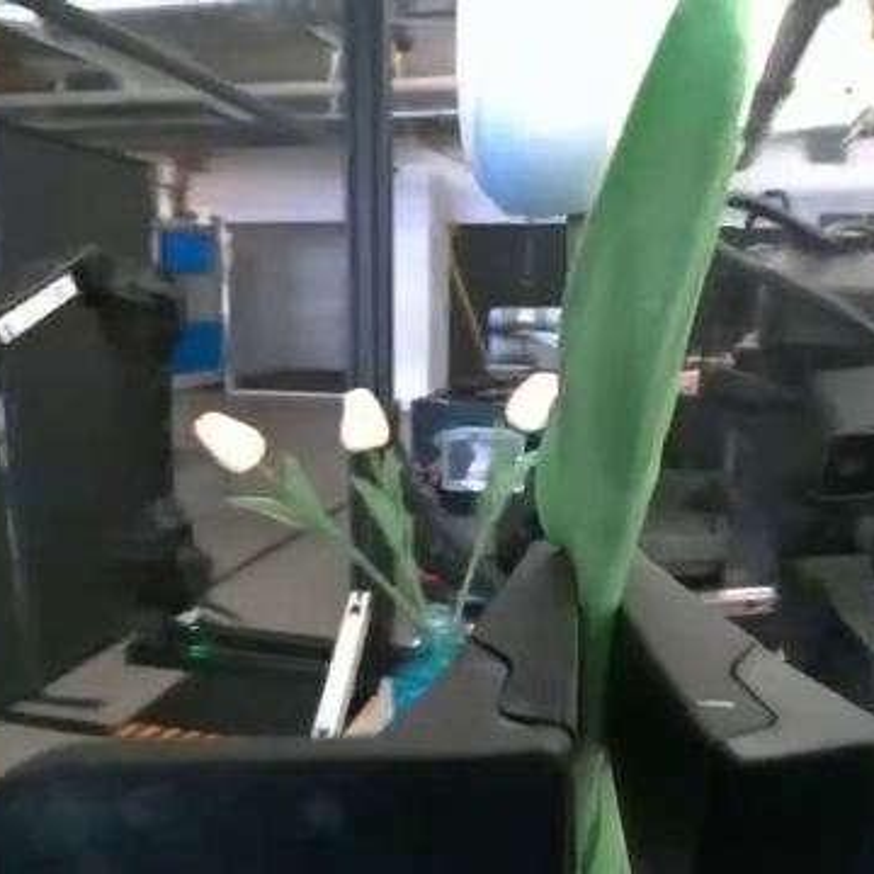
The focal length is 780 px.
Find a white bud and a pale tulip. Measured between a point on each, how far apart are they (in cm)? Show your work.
White bud: at (528, 392), depth ≈ 61.0 cm
Pale tulip: at (231, 440), depth ≈ 52.8 cm
Difference across the image ≈ 20.5 cm
Depth difference = 61.0 - 52.8 = 8.2 cm
Distance = √(difference across the image² + depth difference²) = √(20.5² + 8.2²) = 22.1 cm
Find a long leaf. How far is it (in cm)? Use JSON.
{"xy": [651, 222], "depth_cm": 8.3}
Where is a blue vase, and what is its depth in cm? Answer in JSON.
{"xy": [443, 632], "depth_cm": 64.1}
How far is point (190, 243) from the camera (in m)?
3.956
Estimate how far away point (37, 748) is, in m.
2.055
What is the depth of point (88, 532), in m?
2.573
